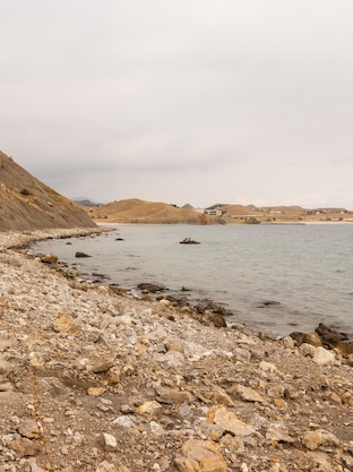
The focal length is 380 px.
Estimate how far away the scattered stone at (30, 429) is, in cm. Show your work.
Opposite edges: (17, 430), (41, 430)
Physical span ≈ 36.2 cm
Span in the image = 41 − 17 = 24 px
Depth = focal length × physical span ÷ span in the image = 380 × 36.2 ÷ 24 = 573.2 cm
